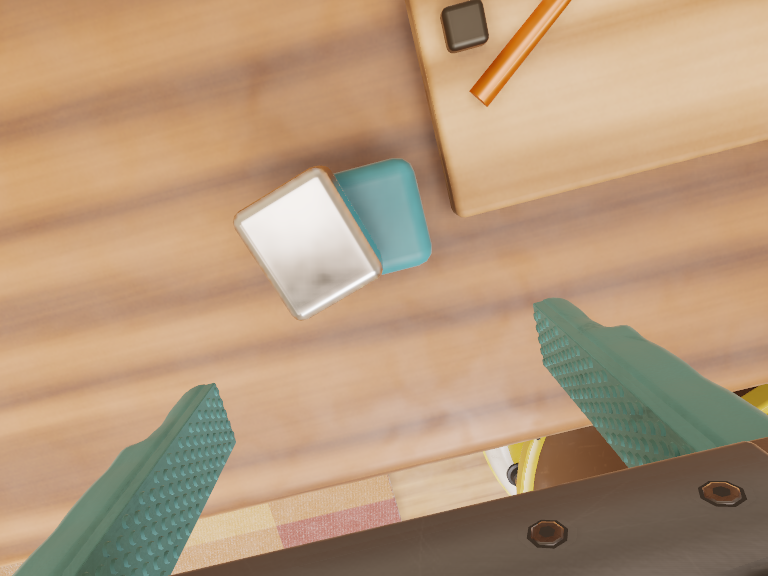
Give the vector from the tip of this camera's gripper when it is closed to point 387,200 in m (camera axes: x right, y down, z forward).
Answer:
(0.003, -0.068, 0.048)

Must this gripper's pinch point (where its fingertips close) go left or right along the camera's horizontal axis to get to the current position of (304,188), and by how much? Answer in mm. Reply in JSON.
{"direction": "left", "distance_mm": 28}

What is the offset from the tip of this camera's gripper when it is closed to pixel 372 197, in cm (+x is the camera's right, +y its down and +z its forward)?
(-0.4, -6.9, 4.7)

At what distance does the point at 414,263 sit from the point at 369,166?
4.7 centimetres

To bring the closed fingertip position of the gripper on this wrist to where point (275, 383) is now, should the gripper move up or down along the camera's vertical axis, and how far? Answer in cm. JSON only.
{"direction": "down", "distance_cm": 2.2}

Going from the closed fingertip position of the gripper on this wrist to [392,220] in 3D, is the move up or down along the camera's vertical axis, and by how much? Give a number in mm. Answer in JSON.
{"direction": "up", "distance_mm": 59}

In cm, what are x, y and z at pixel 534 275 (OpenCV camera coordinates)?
(7.8, -0.6, 27.5)

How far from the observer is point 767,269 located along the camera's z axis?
277 millimetres

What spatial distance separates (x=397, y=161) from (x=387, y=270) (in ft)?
0.159

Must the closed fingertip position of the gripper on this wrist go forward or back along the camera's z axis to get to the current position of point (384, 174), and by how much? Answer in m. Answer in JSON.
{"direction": "forward", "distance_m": 0.046}

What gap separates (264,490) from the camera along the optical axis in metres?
0.301

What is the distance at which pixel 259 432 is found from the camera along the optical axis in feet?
0.961

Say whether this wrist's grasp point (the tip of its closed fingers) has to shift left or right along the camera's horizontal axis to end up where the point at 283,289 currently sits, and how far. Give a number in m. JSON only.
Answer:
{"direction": "left", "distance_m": 0.038}

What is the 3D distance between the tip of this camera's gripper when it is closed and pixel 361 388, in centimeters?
10.8

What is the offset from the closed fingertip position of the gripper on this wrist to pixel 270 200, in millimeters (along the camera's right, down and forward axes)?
(-41, -63, 15)

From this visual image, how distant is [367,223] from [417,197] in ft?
0.082

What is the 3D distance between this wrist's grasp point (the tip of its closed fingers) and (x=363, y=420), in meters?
0.118

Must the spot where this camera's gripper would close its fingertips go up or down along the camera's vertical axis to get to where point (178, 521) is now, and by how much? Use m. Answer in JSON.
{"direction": "down", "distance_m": 0.030}

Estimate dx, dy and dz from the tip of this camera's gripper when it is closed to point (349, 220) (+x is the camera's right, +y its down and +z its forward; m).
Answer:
(-0.012, -0.055, 0.018)

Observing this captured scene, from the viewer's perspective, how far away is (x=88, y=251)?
26.8 centimetres
